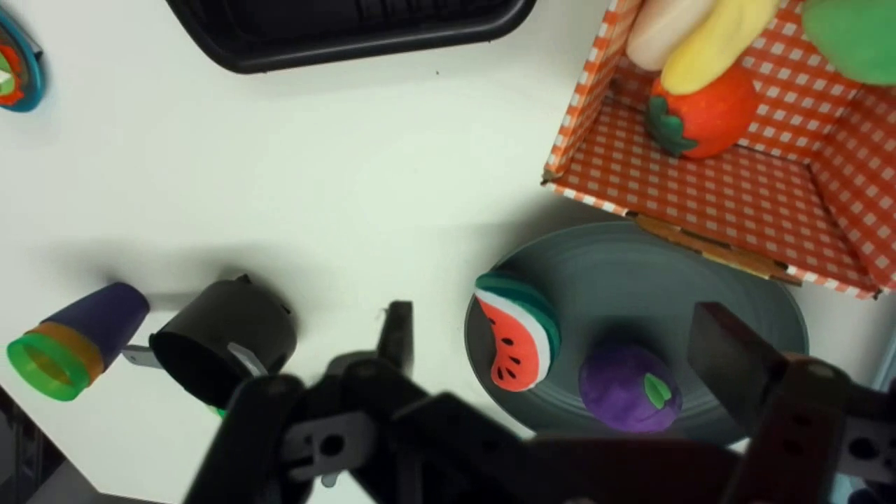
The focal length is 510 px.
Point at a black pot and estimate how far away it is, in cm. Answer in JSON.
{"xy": [252, 315], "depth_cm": 48.2}
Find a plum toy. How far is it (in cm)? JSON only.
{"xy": [630, 391], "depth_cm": 36.4}
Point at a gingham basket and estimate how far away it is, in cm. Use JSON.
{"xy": [687, 181], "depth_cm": 28.2}
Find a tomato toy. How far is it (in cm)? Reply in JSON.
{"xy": [714, 115], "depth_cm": 25.7}
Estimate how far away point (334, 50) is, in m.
0.332
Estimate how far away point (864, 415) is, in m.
0.110
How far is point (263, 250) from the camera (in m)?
0.484
